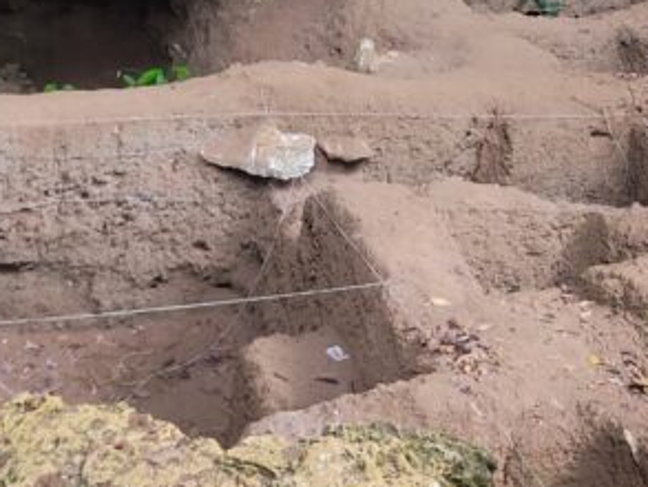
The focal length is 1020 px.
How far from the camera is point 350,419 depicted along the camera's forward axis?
4145 millimetres

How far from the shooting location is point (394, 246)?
5.20m

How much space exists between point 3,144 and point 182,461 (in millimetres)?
3574

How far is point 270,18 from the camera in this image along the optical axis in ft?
29.0

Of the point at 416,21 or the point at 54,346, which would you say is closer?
the point at 54,346

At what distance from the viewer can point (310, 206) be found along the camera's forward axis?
582 cm

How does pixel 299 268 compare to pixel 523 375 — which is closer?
pixel 523 375

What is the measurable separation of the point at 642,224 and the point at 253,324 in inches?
91.9

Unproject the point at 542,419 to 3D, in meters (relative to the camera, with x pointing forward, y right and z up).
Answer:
(4.29, 0.90, -0.72)

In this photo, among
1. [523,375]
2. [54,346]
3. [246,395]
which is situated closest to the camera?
[523,375]

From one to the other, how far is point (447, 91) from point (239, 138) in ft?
5.27

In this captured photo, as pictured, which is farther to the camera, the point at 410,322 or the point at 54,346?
the point at 54,346

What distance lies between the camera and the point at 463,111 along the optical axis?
22.4 ft

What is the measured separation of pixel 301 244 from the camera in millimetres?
5877

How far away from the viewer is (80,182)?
607cm

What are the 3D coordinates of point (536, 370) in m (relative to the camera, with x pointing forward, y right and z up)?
(4.49, 0.92, -0.54)

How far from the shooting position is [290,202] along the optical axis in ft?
20.2

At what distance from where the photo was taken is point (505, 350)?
4.59 metres

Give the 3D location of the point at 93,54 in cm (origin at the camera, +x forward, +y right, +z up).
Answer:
(964, -221, 182)

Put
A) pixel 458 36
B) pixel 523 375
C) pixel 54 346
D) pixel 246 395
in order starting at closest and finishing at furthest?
1. pixel 523 375
2. pixel 246 395
3. pixel 54 346
4. pixel 458 36

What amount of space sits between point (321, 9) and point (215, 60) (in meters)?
1.03

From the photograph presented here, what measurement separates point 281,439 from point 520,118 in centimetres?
423

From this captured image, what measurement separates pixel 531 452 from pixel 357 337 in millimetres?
1210
